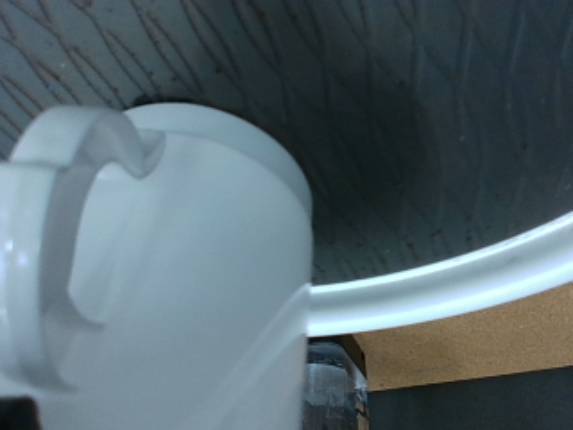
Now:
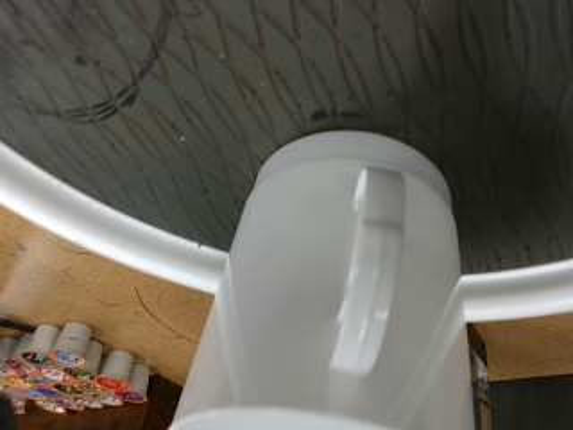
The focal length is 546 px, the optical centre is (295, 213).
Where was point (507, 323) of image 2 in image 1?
[384, 334]
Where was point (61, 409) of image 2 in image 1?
out of view
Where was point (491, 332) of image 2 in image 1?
[369, 342]
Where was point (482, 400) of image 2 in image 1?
[360, 411]
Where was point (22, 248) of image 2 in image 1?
out of view
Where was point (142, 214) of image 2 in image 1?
out of view
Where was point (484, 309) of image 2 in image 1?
[328, 323]
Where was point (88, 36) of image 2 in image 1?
out of view
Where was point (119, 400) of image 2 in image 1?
out of view
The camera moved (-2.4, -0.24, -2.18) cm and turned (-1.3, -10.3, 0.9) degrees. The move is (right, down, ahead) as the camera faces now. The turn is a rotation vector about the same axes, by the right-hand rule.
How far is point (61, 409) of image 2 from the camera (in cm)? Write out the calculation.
Same point in image 1: out of view, so can't triangulate
Depth ~ 91.6 cm
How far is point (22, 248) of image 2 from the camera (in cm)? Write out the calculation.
Same point in image 1: out of view, so can't triangulate
Depth ~ 59.4 cm
